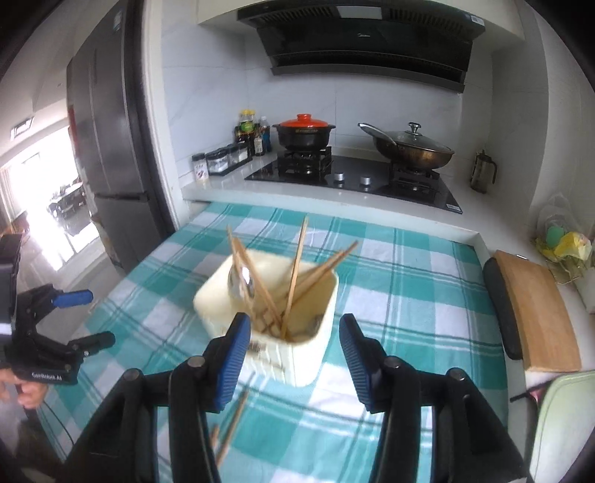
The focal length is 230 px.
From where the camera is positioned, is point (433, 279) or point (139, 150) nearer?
point (433, 279)

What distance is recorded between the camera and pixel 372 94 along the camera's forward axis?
2.685ft

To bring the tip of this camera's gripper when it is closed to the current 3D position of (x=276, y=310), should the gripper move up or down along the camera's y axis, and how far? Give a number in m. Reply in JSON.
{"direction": "down", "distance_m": 0.038}

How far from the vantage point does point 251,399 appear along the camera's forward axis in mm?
274

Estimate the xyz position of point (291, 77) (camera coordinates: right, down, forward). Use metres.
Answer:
(-0.010, -0.904, 0.885)

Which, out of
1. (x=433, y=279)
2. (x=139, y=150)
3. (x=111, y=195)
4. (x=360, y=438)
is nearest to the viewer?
(x=360, y=438)

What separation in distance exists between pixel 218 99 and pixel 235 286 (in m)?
0.947

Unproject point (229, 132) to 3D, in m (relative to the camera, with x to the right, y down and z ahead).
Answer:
(-0.316, -0.614, 0.978)

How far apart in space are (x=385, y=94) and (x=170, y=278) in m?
1.114

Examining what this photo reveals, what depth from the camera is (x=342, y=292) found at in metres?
0.431

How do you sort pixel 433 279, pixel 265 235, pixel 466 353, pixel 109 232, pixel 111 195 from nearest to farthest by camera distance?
pixel 466 353 < pixel 433 279 < pixel 265 235 < pixel 111 195 < pixel 109 232

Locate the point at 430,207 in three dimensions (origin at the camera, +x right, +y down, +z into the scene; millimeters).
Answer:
(411, -148, 588)

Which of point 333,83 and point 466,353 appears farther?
point 333,83

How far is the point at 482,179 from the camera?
2.344 ft

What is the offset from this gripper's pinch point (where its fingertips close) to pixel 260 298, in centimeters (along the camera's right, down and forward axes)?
(-5.0, 2.5, 20.6)

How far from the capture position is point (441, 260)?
0.482 m

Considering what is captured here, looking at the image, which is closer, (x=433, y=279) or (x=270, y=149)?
(x=433, y=279)

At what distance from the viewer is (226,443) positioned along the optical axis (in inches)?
8.59

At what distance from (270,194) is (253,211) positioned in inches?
2.95

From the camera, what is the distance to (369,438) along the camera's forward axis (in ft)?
0.715

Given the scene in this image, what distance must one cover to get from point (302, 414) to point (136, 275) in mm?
504

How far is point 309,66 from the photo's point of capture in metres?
0.755

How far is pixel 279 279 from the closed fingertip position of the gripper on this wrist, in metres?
0.210

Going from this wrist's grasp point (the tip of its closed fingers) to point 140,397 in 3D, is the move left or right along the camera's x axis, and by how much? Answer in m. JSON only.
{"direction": "left", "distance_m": 0.054}

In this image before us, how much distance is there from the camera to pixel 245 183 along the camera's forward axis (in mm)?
758

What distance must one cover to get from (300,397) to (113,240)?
1699mm

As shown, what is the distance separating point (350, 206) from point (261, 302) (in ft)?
1.302
